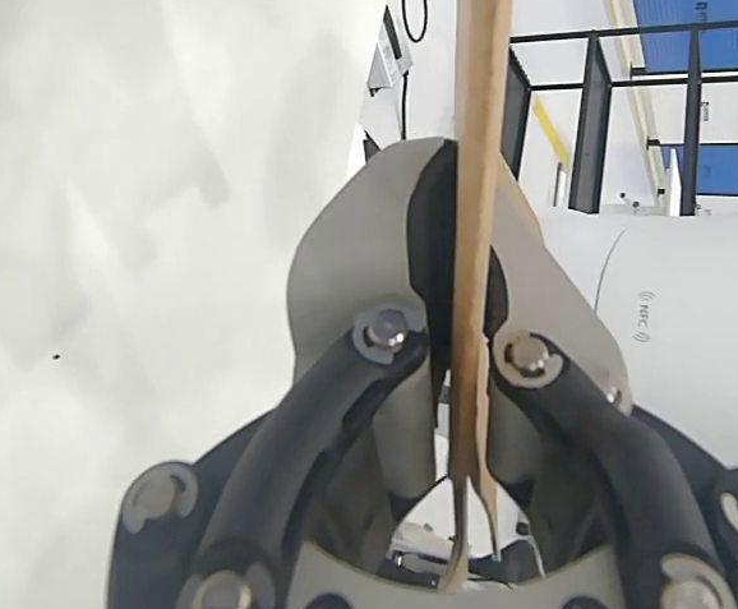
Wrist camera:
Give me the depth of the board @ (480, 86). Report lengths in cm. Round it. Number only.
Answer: 8
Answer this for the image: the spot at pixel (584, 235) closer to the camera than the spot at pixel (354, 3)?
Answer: nope
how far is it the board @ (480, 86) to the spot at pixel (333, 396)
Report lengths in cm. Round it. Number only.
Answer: 5
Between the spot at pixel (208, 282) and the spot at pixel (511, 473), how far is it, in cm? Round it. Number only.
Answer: 27
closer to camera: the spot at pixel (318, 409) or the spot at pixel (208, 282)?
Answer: spot at pixel (318, 409)
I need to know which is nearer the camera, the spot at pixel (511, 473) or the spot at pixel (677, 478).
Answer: spot at pixel (677, 478)
